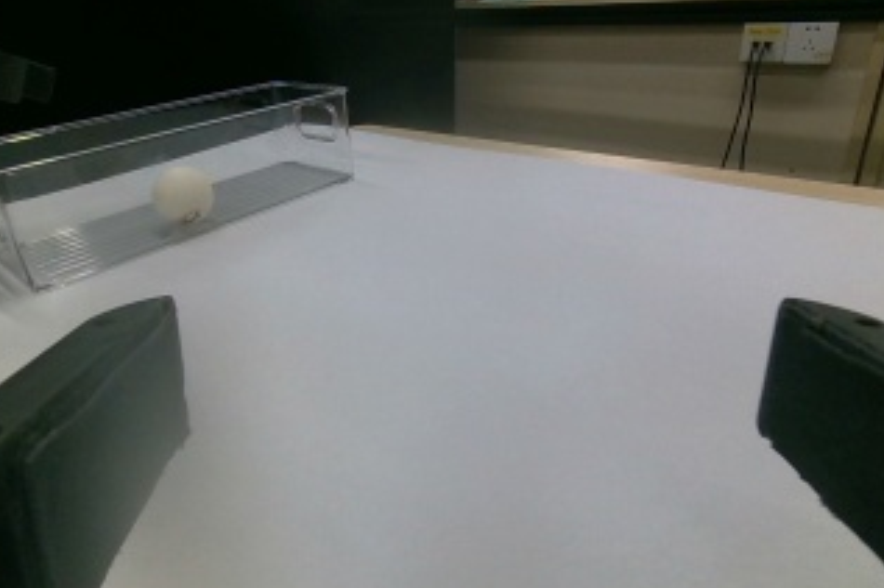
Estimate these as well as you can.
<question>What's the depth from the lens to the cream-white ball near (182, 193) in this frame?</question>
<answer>about 15.5 inches</answer>
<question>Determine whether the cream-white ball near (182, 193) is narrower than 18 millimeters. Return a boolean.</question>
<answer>false</answer>
